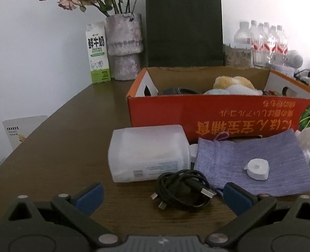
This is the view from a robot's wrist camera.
Q: Is the black paper bag located at x=184, y=27 less than 40 inches away from where the picture was taken?
A: yes
Q: Depth estimate for the orange cardboard box located at x=225, y=115, please. Report lengths in inches.
A: 9.2 inches
Q: Depth of the translucent plastic case located at x=147, y=154 from the viewer in inches?
A: 7.4 inches
Q: Depth reading at the milk carton located at x=97, y=53 in inches?
A: 24.9 inches
Q: How far back from the lens is the small white earbud case located at x=257, y=169 in inches?
A: 7.1 inches
